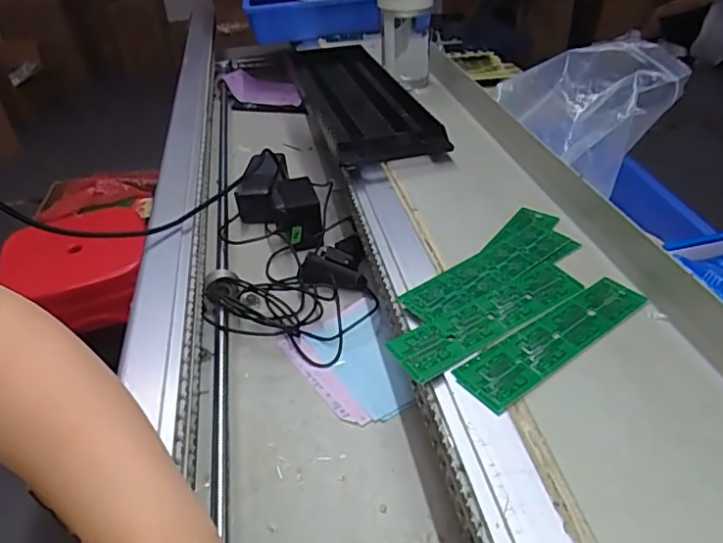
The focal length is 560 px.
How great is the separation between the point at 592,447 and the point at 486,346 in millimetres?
103

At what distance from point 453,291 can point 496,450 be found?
0.153 meters

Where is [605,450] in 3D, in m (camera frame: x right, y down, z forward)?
(0.155, 0.114, 0.354)

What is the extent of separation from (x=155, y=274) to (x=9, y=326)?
18.8 cm

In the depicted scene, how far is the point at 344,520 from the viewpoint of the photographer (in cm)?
44.3

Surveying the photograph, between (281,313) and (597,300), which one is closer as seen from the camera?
(597,300)

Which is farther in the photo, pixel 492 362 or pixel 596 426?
pixel 492 362

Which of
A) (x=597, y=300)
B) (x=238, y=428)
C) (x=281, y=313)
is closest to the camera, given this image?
(x=597, y=300)

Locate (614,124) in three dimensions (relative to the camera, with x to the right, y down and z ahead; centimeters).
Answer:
(30.1, -17.4, 66.4)

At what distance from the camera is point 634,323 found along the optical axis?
0.444m

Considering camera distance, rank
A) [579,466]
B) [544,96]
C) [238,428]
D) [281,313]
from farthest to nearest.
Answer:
[544,96] → [281,313] → [238,428] → [579,466]

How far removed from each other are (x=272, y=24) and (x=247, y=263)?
581 mm

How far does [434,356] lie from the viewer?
41.5cm

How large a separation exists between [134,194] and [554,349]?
1266 millimetres

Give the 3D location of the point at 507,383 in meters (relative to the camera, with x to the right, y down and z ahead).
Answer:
(0.104, 0.080, 0.396)

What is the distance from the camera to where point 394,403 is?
529mm

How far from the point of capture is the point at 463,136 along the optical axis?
0.759m

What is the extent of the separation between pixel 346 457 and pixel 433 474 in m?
0.077

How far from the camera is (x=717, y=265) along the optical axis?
17.41 inches

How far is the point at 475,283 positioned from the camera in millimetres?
484

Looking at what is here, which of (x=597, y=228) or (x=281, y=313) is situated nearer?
(x=597, y=228)

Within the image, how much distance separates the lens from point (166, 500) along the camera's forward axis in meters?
0.299

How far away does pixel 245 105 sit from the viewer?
1138 mm
